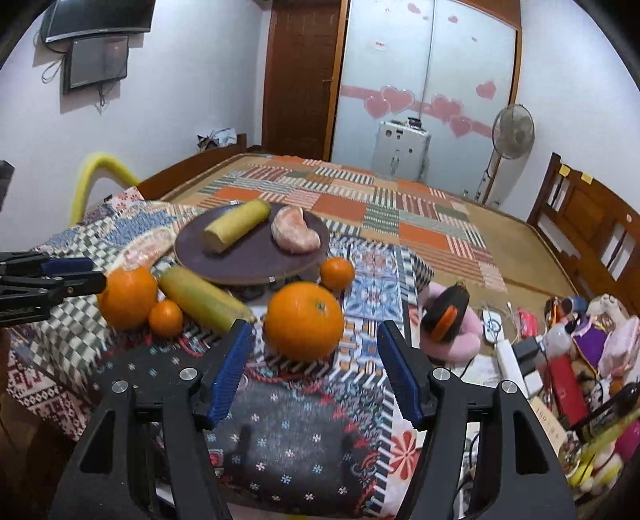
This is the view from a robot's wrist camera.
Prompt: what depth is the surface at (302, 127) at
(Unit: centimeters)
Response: Approx. 245.8 cm

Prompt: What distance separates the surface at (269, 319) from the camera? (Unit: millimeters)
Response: Approx. 182 mm

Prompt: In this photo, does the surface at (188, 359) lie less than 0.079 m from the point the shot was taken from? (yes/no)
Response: No

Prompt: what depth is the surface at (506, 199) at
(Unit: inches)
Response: Approx. 58.5 in

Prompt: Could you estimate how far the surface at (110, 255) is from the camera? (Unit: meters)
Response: Approx. 0.277 m

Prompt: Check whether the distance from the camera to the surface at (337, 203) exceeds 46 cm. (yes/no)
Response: Yes

